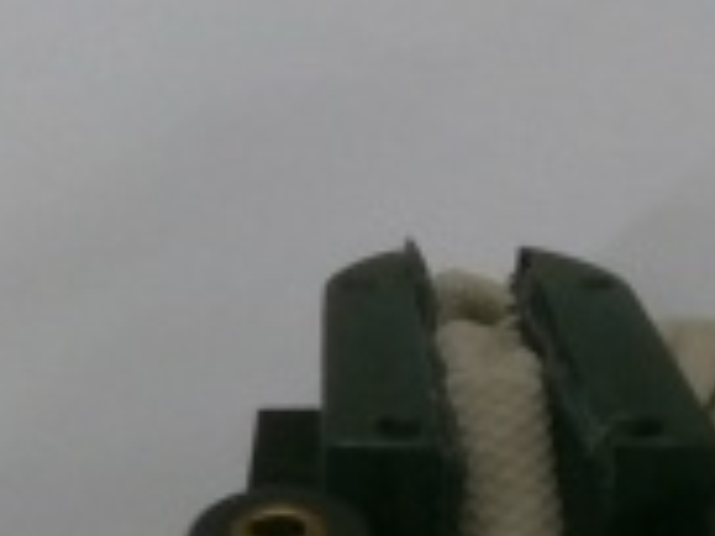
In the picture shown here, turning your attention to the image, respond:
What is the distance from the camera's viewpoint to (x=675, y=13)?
291 mm

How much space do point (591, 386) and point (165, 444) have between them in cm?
14.3

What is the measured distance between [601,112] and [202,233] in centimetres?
9.8

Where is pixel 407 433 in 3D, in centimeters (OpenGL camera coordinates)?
(0.4, -1.2, -8.2)

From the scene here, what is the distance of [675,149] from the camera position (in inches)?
10.32

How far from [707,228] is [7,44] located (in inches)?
6.81

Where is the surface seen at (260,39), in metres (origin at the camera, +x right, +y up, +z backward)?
(-0.024, 0.057, -0.284)

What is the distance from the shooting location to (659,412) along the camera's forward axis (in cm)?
8.4

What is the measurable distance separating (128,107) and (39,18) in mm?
41

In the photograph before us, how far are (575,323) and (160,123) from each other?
0.186m

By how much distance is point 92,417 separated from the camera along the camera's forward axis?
220 millimetres

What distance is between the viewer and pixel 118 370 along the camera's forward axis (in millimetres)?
226

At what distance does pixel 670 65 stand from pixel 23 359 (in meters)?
0.166

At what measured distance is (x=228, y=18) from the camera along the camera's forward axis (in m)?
0.288

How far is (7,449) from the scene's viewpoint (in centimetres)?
21.6

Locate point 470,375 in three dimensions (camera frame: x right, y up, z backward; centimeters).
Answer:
(1.0, -0.9, -9.7)

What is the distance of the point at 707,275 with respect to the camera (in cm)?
24.1

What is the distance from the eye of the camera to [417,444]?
0.080 metres
